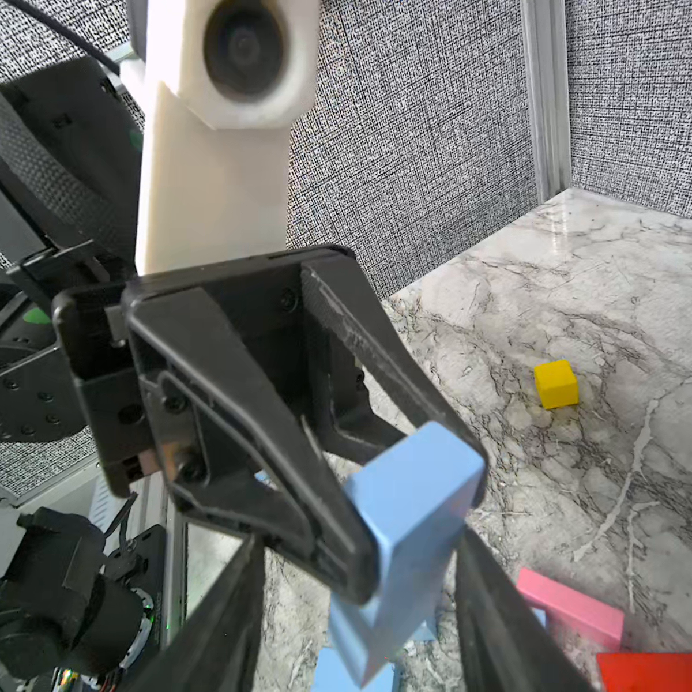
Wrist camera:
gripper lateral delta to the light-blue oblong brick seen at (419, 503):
Right by 1.2 centimetres
